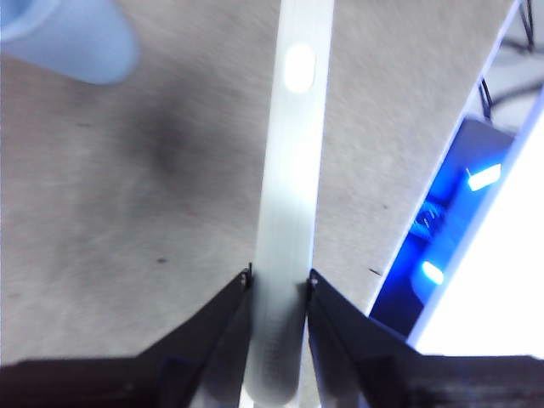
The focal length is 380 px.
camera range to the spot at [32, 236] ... 30.3 centimeters.
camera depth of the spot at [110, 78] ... 28.9 centimeters.
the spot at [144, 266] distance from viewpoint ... 29.4 centimeters.
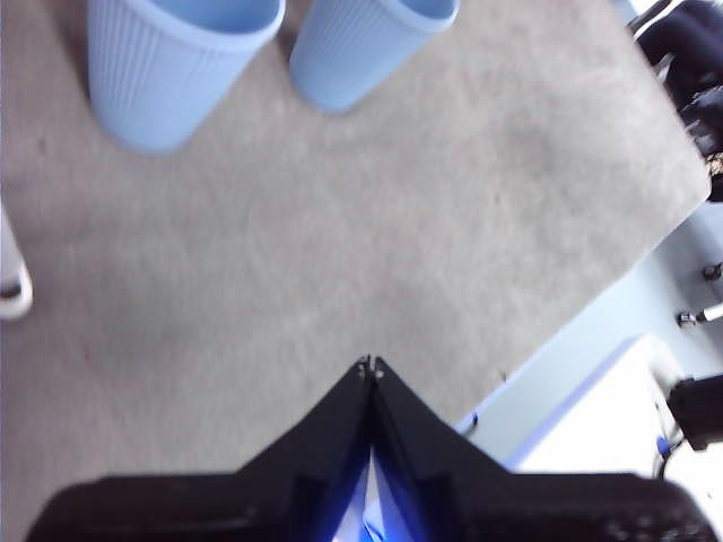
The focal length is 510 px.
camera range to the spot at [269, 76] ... 36.3 centimeters.
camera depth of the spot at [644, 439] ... 46.7 centimeters.
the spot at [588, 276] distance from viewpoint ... 50.0 centimeters.
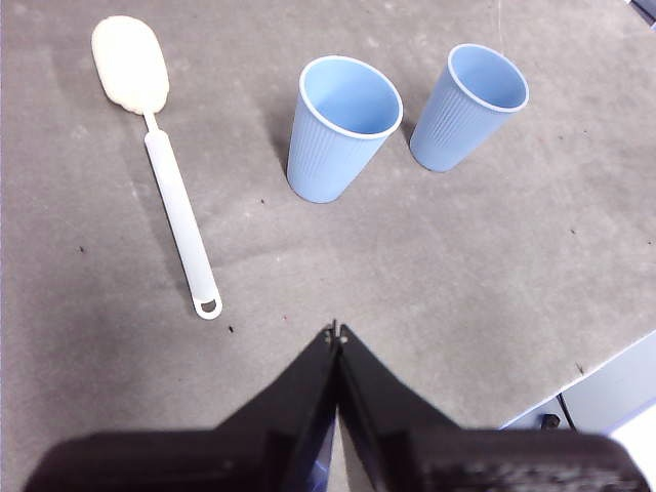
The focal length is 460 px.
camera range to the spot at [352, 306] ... 39.0 centimeters.
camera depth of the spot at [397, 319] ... 39.8 centimeters.
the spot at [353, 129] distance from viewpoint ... 41.9 centimeters.
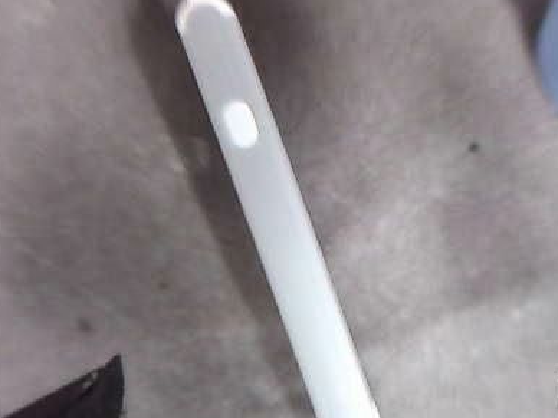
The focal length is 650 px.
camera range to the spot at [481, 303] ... 21.7 centimeters.
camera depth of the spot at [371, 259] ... 22.1 centimeters.
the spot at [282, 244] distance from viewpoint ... 20.9 centimeters.
